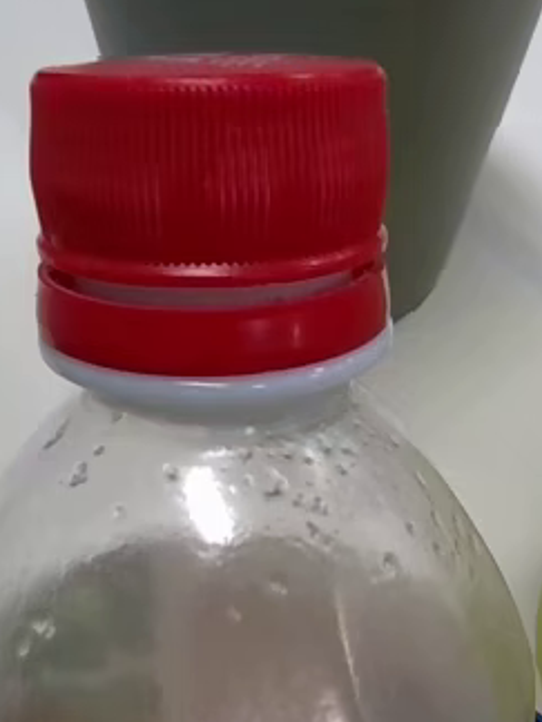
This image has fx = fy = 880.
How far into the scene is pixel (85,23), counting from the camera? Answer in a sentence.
The camera is separated from pixel (85,23) by 60.2 cm.
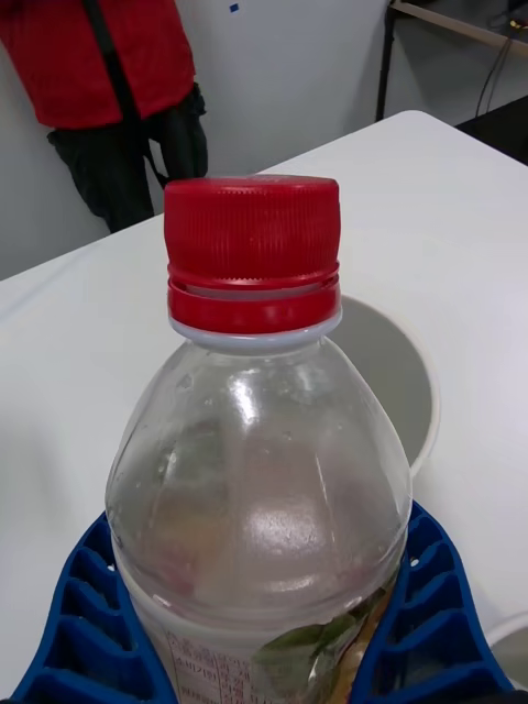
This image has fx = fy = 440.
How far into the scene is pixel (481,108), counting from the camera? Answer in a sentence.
The camera is separated from pixel (481,108) by 232.7 cm.
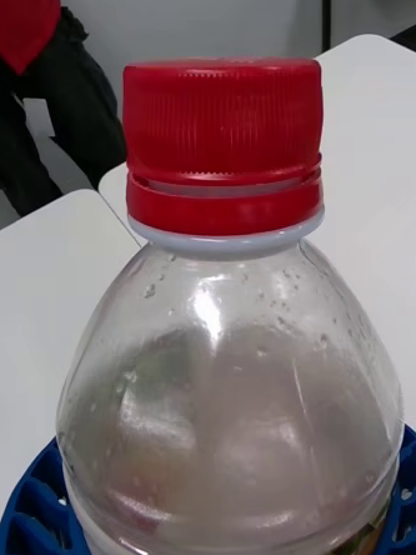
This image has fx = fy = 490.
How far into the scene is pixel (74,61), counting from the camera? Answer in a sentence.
The camera is separated from pixel (74,61) by 110.0 cm.
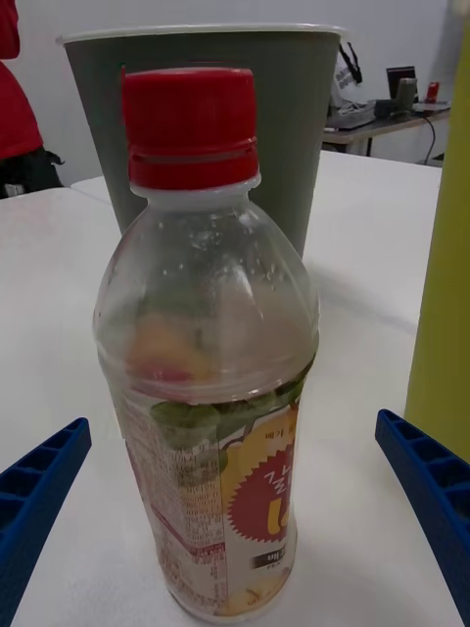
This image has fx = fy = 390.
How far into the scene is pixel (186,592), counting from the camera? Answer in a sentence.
The camera is separated from pixel (186,592) by 16.3 cm.
